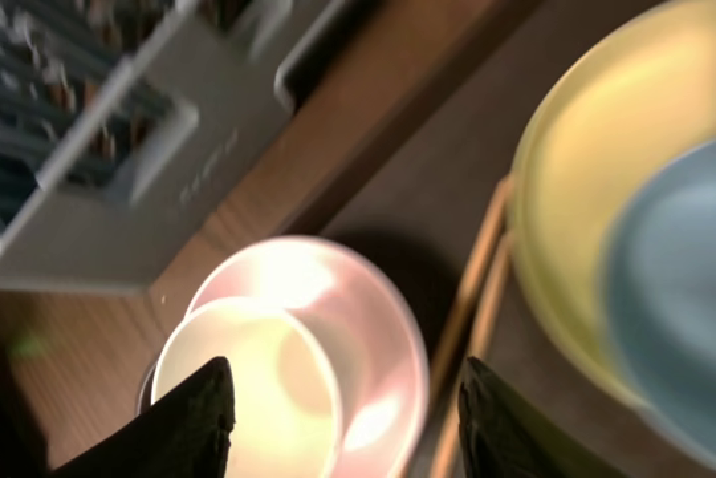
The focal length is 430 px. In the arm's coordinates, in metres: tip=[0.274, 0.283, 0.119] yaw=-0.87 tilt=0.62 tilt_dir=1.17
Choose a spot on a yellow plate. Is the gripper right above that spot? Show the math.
Yellow plate: pixel (664, 90)
Where the gripper would land: (404, 345)
Offset right in the picture ≈ 0.111 m
Offset up in the picture ≈ 0.109 m
Picture right, in the arm's axes = (cos(yaw), sin(yaw)) = (cos(-0.87), sin(-0.87)) = (0.645, -0.764)
Picture up, in the arm's axes = (-sin(yaw), cos(yaw)) = (0.764, 0.645)
Move = offset right * picture right + offset up * picture up = 0.111 * (0.645, -0.764) + 0.109 * (0.764, 0.645) = (0.155, -0.014) m
Goal = tip + move = (0.274, 0.283) + (0.155, -0.014) = (0.429, 0.269) m
Length of the move = sqrt(0.155^2 + (-0.014)^2) = 0.156 m
Lined up (within 0.02 m)? 0.156 >= 0.02, so no
